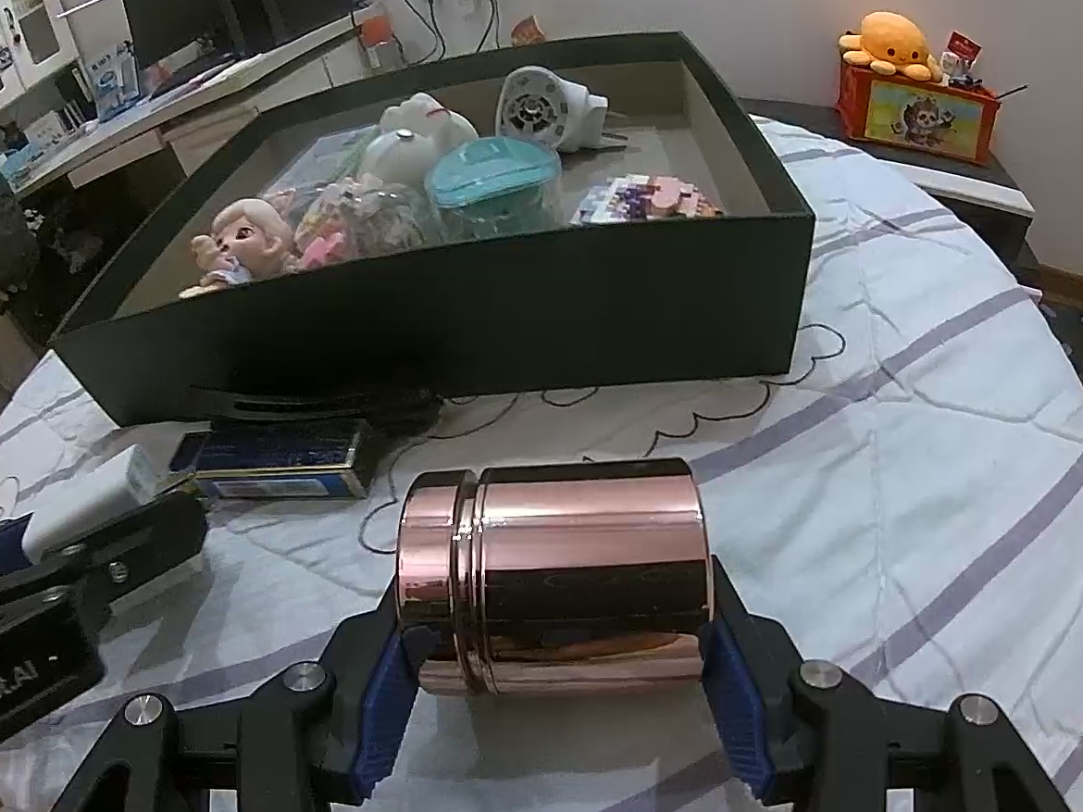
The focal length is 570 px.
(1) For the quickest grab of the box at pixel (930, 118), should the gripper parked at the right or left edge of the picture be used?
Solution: right
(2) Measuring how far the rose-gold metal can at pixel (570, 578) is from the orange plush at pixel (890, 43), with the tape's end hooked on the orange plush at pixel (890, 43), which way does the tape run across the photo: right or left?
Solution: left
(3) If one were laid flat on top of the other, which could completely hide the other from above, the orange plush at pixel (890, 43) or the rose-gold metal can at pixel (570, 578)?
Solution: the orange plush
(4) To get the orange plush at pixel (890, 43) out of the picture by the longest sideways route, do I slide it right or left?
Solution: left
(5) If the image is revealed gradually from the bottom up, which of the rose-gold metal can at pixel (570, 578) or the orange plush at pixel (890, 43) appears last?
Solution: the orange plush
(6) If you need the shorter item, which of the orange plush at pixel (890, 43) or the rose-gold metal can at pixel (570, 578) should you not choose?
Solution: the orange plush
